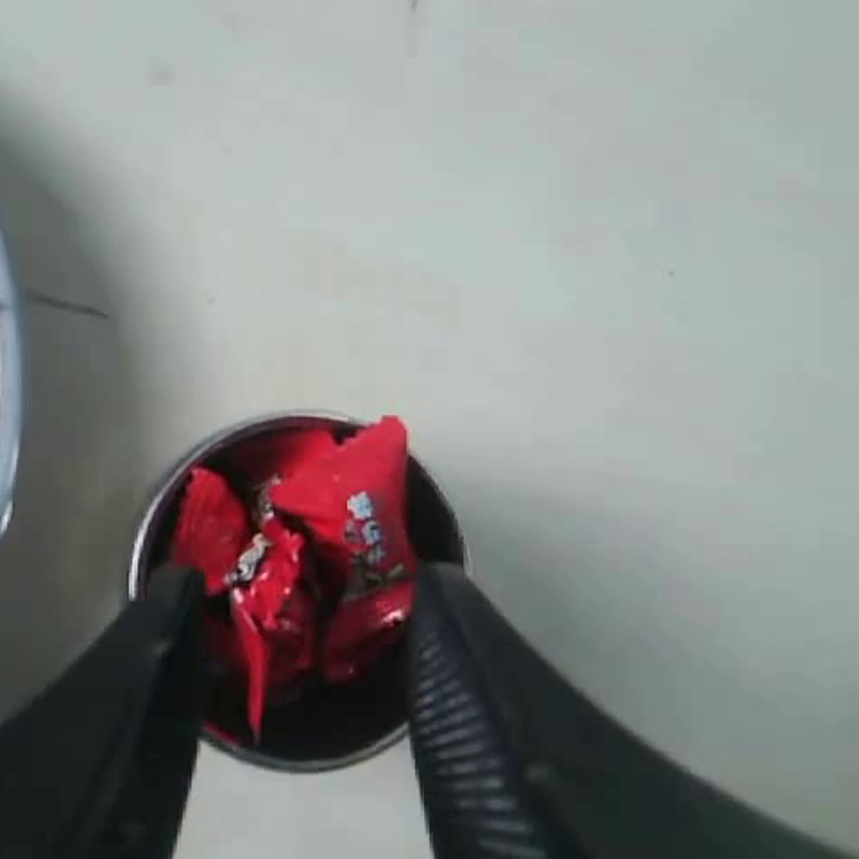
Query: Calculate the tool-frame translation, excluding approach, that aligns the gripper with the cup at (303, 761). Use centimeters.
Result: left: 0.2 / down: 5.0
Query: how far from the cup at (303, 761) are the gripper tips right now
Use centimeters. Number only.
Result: 5.8
